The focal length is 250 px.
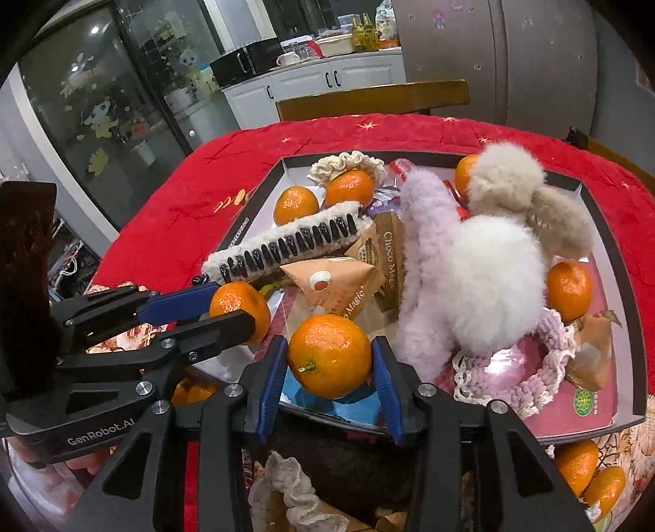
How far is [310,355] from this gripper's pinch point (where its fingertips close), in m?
0.025

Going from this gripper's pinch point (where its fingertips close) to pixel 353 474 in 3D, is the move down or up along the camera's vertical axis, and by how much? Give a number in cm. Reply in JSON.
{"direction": "down", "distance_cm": 4.8}

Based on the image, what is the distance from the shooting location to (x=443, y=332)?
0.091m

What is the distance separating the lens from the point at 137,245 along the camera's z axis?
1.005 feet

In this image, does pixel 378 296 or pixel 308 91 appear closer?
pixel 378 296

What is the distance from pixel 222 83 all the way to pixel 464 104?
1.779 m

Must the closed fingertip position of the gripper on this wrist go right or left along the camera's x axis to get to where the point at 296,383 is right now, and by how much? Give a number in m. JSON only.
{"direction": "left", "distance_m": 0.019}

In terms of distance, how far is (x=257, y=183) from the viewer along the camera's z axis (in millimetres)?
294

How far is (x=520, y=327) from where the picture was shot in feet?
0.248

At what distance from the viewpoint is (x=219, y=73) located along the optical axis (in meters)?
1.272

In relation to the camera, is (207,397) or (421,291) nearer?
(421,291)

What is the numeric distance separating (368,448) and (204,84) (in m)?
2.304

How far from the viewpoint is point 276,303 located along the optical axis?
179 mm

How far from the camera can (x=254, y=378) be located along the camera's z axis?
8.7cm

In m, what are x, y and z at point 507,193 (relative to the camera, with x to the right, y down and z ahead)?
(0.105, -0.049, 0.113)

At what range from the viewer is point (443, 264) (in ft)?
0.277

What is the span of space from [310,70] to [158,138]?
3.570 feet

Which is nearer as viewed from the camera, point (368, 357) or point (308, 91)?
point (368, 357)

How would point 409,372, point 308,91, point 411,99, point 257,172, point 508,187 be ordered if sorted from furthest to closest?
1. point 308,91
2. point 411,99
3. point 257,172
4. point 508,187
5. point 409,372

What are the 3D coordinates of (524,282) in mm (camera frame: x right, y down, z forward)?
(74, 2, 73)

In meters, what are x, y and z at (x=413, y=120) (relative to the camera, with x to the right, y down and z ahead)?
(0.129, -0.234, 0.307)

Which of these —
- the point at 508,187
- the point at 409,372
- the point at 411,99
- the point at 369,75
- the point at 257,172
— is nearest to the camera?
the point at 409,372

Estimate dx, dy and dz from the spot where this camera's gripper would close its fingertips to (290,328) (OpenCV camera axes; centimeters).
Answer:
(-2.5, -0.3, 3.4)

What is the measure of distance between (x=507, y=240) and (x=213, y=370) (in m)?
0.190

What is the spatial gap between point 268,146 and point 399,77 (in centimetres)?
125.2

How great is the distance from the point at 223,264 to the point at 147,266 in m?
0.192

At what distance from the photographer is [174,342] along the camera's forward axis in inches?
3.73
